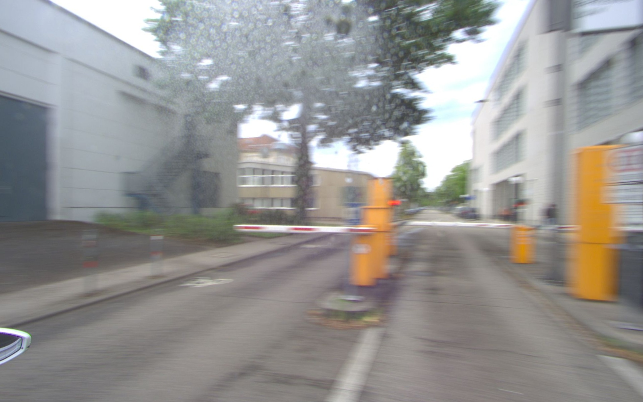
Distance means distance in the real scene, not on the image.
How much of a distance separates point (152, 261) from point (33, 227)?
5.21 m

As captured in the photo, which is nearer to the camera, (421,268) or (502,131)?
(421,268)

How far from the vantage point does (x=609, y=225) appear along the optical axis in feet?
15.9

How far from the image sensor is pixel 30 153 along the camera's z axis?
39.2 feet

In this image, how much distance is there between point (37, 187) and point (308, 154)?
11.5 m

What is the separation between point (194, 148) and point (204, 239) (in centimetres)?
1038

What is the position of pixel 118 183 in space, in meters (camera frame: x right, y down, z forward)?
(-9.48, -1.08, 15.34)

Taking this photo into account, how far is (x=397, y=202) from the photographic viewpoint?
1000cm

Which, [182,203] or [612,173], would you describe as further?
[182,203]

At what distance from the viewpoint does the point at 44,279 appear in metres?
6.00

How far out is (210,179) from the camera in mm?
21775

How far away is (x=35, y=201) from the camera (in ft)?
39.7

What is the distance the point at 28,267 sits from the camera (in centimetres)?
665

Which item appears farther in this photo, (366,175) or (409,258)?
(366,175)

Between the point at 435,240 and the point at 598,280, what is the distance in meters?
10.1

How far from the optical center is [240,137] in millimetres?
24885

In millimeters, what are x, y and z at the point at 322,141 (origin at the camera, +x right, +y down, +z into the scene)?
(48, -4559, 23861)

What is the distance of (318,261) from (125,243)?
575 cm

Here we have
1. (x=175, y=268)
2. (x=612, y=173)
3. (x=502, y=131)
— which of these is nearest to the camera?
(x=612, y=173)

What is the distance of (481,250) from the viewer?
11481 millimetres

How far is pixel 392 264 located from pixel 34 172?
13.2 metres

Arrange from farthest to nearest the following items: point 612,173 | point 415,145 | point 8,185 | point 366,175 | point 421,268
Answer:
1. point 415,145
2. point 366,175
3. point 8,185
4. point 421,268
5. point 612,173

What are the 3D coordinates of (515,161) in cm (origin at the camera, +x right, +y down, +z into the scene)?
(2005, -449, 3412)
